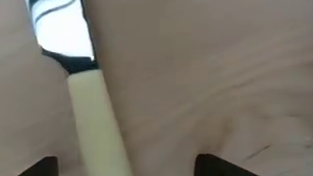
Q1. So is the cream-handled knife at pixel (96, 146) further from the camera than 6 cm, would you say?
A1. yes

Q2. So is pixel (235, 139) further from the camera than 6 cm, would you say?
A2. yes

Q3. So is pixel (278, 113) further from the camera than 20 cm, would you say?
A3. no

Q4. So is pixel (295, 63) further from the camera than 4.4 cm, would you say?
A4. yes

